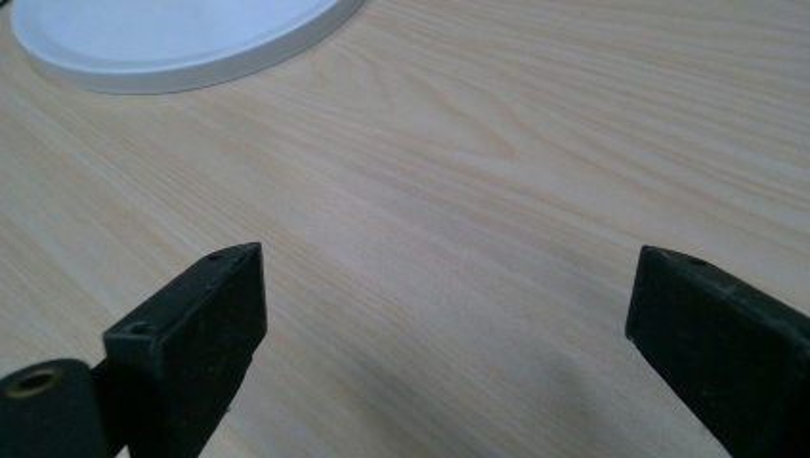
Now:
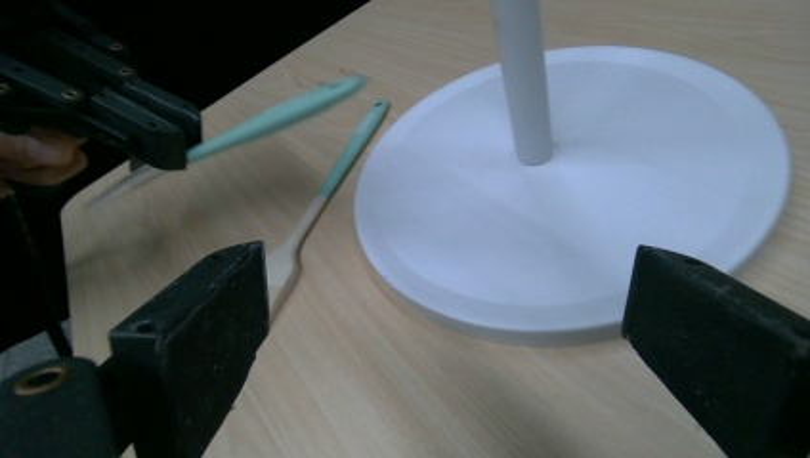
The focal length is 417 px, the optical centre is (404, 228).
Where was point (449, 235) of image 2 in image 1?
[108, 21]
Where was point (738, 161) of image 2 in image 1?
out of view
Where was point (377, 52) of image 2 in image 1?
out of view
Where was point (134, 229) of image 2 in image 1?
out of view
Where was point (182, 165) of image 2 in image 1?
moved
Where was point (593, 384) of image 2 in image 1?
[205, 108]
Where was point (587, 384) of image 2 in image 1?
[201, 109]
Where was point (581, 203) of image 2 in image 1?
out of view
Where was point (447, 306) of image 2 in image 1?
[90, 66]
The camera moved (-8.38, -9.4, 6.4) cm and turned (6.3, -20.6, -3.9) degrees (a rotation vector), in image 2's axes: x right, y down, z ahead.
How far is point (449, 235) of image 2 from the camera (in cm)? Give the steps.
Match in image 1: (108, 21)
Lens distortion: small
With the camera's turn undone = (108, 21) rotated by (-6.3, 20.6, 3.9) degrees = (311, 90)
Parallax in y = 90 − 235 = -145 px
Pixels from centre = 90 − 228 = -138 px
Depth = (focal length × move down − pixels from centre × move ahead) / parallax = (417 × (-9.4) − (-138) × 6.4) / (-145) = (-3919.8 − (-883.2)) / (-145) = -3036.6 / (-145) = 20.9 cm
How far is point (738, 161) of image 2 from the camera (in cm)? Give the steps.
Match in image 1: out of view, so can't triangulate
Estimated depth ≈ 17.9 cm
